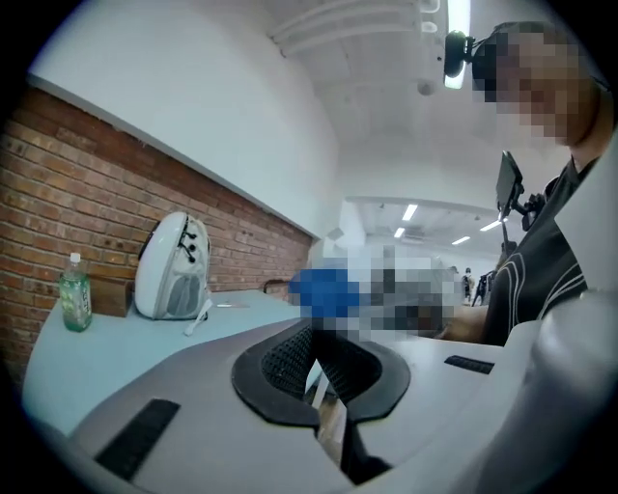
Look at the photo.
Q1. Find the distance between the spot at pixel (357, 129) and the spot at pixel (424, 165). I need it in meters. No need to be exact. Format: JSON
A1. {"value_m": 1.1}

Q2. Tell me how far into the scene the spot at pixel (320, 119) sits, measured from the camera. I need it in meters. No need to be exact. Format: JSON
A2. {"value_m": 1.5}

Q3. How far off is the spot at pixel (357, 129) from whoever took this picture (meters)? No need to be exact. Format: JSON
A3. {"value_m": 1.8}

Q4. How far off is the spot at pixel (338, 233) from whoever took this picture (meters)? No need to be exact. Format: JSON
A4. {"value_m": 2.2}

